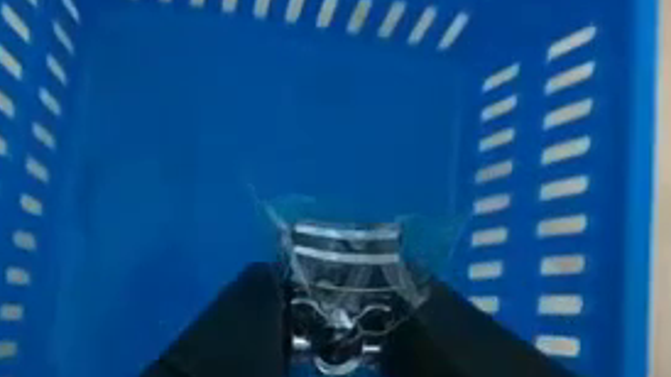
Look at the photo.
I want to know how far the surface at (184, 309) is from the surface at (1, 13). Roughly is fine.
0.07 m
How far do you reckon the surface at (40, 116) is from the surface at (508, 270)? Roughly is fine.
0.10 m
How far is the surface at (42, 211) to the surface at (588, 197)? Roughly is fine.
0.10 m
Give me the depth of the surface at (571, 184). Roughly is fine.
0.15 m
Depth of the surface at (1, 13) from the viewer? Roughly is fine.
0.12 m
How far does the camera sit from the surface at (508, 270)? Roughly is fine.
0.16 m
